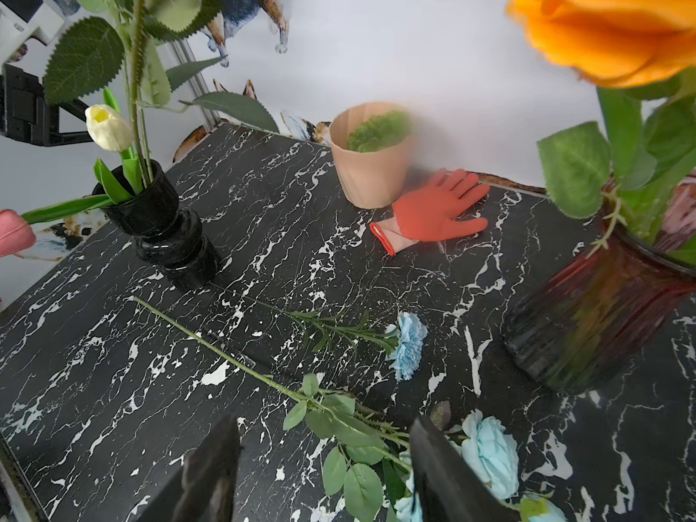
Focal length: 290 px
How far is the black vase at pixel (164,229) laterally from where the fingertips are, in cm? Format: JSON Positive means right.
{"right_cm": -22.5}
In 3D, how far are the fingertips from the aqua bloom at pixel (405,359), in cm? Format: JSON
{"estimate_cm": 25.2}
How much farther forward along the gripper's pointing direction is the black vase at pixel (164,229) than the fingertips, in cm? Format: JSON
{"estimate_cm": 31.8}
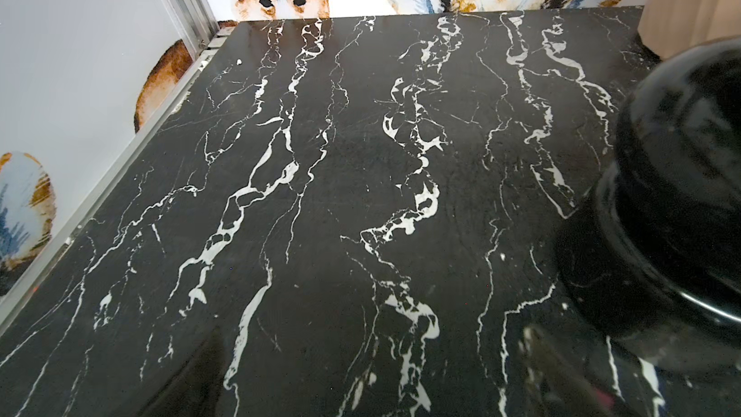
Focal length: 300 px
How far is the black vase laterally from where the fingertips are, in cm? Format: JSON Use signs: + is right.
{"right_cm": 10.4}
How much farther forward along the gripper's pointing direction is the black vase than the fingertips, in cm? Format: JSON
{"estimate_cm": 1.7}
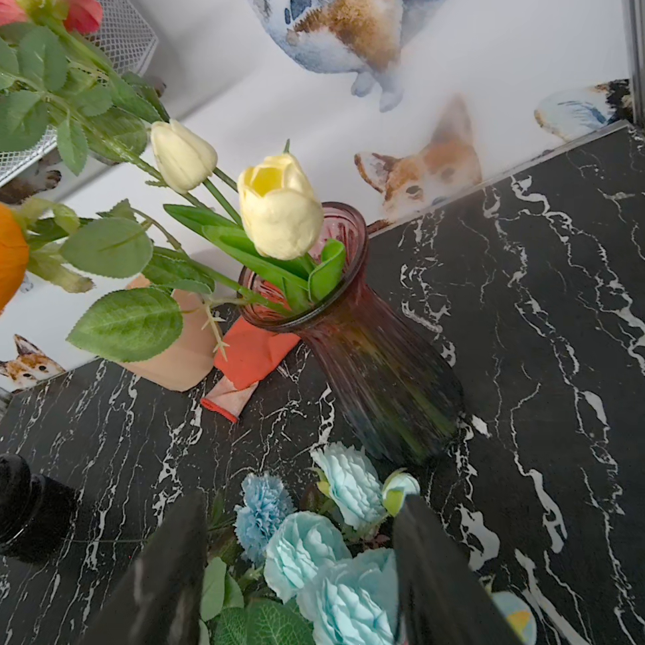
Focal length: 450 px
How far is the aqua bloom at pixel (307,546) laterally from where the fingertips are, in cm? Format: JSON Positive means right.
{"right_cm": 0.4}
How much farther forward along the gripper's pointing direction is the aqua bloom at pixel (307,546) than the fingertips, in cm? Format: JSON
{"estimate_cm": 14.3}
